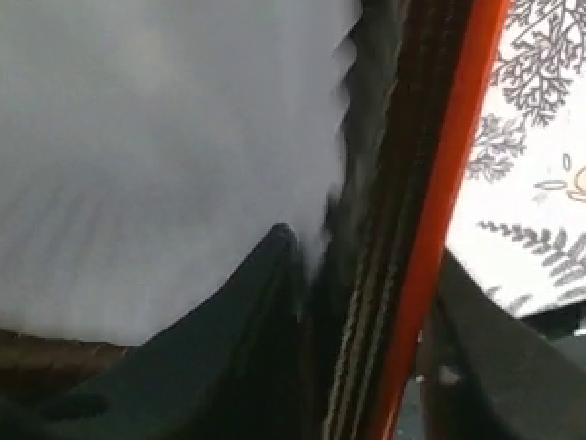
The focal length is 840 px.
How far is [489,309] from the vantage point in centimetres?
10.7

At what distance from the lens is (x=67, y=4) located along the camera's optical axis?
0.159 m

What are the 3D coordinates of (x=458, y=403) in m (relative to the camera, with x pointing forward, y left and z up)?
(0.085, -0.017, -0.018)

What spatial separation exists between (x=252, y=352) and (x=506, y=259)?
0.125 metres

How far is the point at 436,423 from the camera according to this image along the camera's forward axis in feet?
0.349

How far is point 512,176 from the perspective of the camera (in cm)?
19.3

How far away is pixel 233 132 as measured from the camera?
0.558 feet

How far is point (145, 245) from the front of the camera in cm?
18.4

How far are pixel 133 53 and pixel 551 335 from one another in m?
0.133

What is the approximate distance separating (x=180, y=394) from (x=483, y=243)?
0.134 metres

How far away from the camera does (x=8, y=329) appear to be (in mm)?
195

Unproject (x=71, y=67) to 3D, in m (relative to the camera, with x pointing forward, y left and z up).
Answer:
(0.165, 0.043, 0.030)

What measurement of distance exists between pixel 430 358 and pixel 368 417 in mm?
23

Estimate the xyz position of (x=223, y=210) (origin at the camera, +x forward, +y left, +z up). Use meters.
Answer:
(0.179, 0.014, 0.002)

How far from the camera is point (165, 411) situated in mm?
77

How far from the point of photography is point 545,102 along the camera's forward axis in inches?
7.16
